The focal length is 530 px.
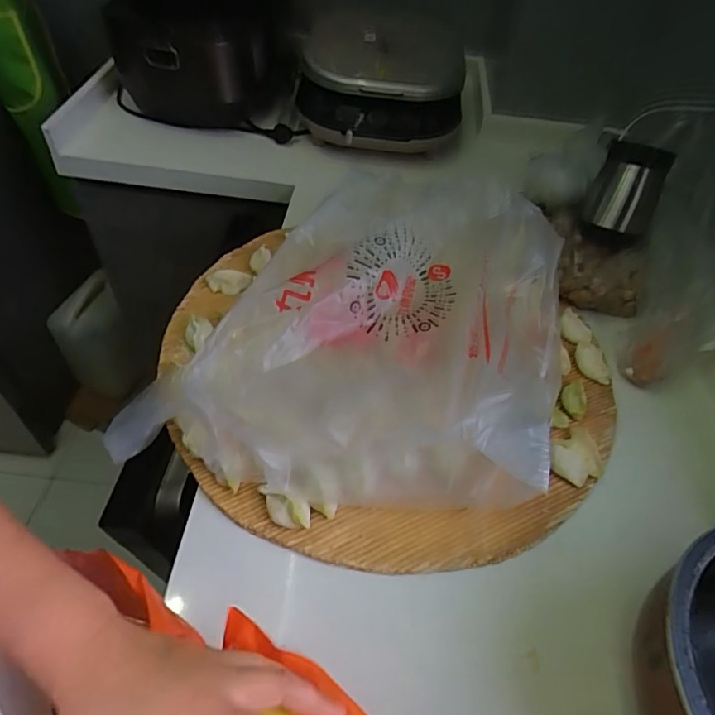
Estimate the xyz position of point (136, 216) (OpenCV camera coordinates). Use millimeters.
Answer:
(-448, -286, 1070)

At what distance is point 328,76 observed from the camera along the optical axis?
89.8 cm

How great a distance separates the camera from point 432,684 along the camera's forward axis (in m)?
0.48

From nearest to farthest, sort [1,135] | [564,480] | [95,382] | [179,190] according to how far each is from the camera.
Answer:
[564,480] → [179,190] → [1,135] → [95,382]

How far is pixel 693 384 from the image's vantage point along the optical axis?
0.63m

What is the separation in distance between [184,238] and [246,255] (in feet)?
1.53

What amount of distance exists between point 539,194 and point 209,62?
59.2cm

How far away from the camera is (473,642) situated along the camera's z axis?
503mm

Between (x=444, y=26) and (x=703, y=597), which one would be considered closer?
(x=703, y=597)

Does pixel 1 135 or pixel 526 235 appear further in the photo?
pixel 1 135

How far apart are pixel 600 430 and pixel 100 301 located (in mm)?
1211

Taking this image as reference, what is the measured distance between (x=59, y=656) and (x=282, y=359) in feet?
0.98

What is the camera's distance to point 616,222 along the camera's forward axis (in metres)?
0.71

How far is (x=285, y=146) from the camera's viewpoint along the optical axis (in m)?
0.98

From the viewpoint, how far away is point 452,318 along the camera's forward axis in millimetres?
546

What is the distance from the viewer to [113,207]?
3.417 feet

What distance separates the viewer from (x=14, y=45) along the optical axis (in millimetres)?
1012

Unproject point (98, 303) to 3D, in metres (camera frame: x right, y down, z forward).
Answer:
(-0.662, -0.138, 1.345)

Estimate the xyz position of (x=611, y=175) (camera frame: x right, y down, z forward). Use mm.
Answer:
(329, -237, 685)

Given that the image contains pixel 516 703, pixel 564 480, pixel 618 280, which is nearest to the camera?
pixel 516 703

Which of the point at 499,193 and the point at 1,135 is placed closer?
the point at 499,193

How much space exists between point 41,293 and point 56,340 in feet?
0.45

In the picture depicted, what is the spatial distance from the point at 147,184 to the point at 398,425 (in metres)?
0.71
